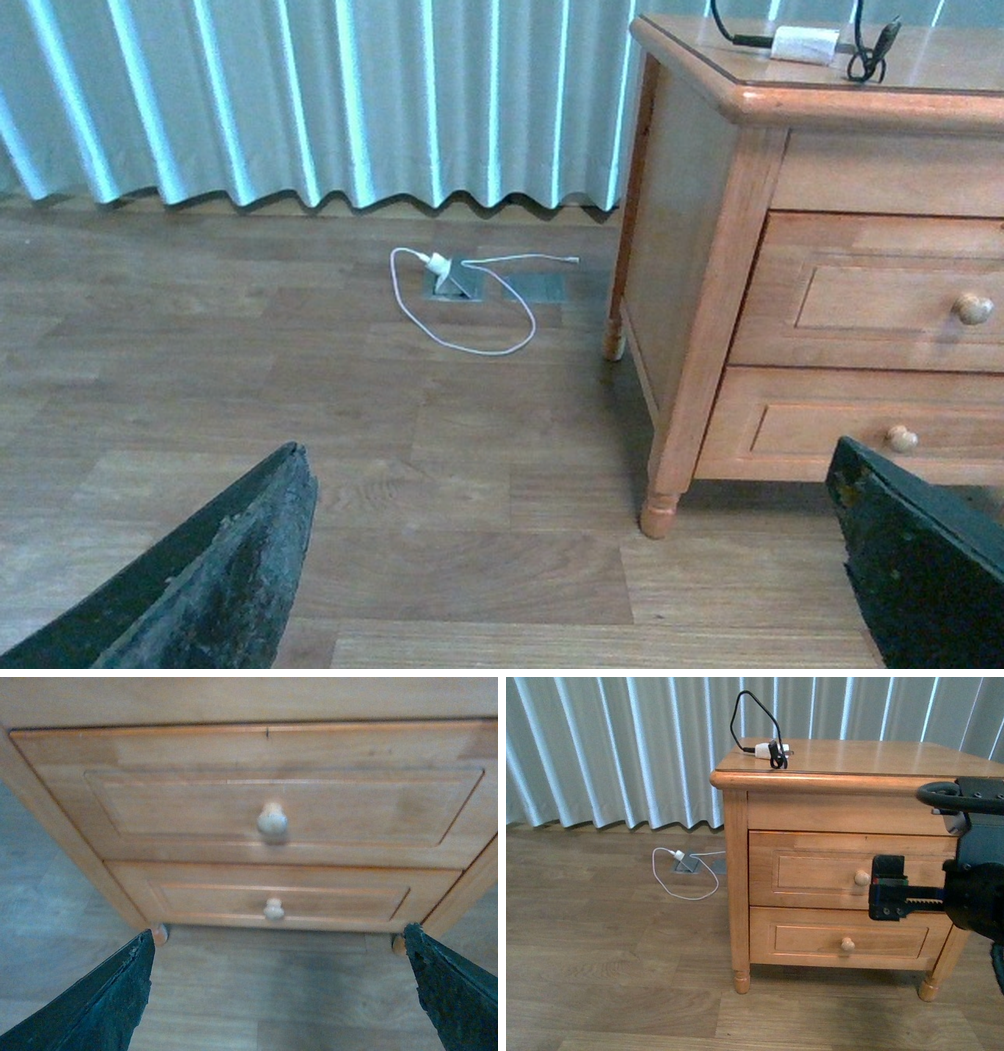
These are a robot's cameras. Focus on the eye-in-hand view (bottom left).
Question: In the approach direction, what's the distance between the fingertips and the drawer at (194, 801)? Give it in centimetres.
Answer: 16.5 cm from the fingertips.

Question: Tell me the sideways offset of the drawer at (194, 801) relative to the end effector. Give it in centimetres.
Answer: It comes to 5.2 cm left.

